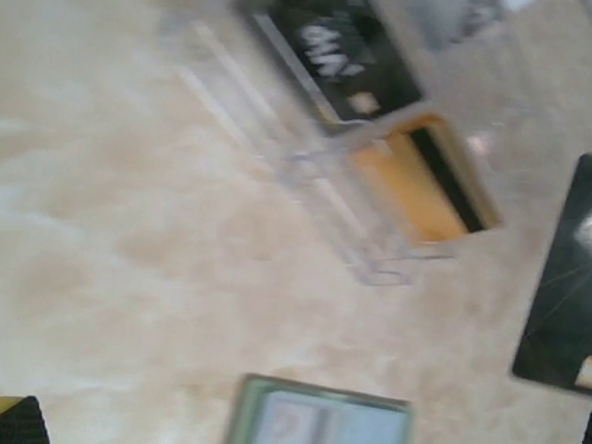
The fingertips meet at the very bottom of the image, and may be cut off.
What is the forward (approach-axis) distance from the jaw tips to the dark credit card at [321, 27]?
about 19 cm
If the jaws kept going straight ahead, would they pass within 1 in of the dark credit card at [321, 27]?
no
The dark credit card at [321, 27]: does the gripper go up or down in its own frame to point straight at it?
up
